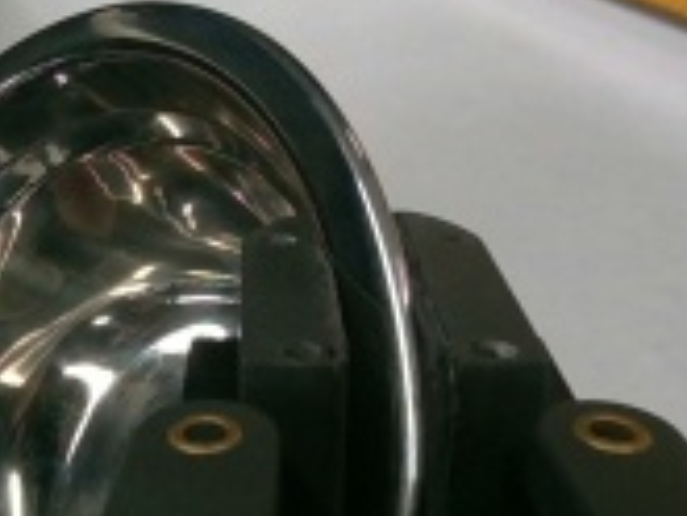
**Question:** Estimate the distance between the camera and the bowl at pixel 27,318. (Unit: inches)
**Answer:** 6.8 inches.

**Question:** what is distance of pixel 31,426 to the camera
(Unit: inches)
**Answer:** 6.7 inches.

**Question:** Please compare pixel 218,389 and pixel 89,205 and say which is nearer to the camera.
**Answer:** Pixel 218,389.

**Question:** Estimate depth: pixel 347,147. (Unit: inches)
**Answer:** 3.8 inches.

**Question:** Order pixel 547,110 and pixel 497,447 by distance to the camera: which is closest?
**Answer:** Pixel 497,447.

